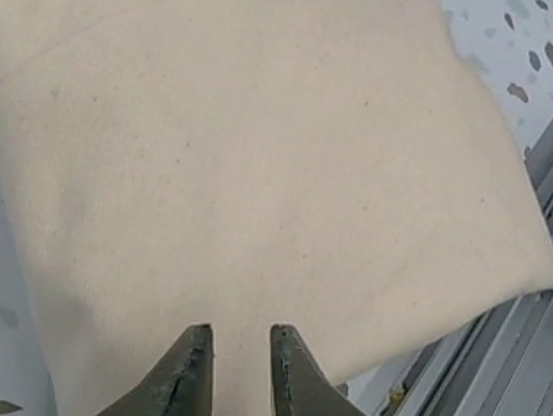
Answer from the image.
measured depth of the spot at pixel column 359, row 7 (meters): 0.247
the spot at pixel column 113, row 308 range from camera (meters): 0.172
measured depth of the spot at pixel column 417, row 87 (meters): 0.244
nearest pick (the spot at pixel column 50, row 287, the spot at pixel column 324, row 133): spot at pixel column 50, row 287
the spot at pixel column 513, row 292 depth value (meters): 0.230
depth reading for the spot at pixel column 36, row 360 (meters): 0.217
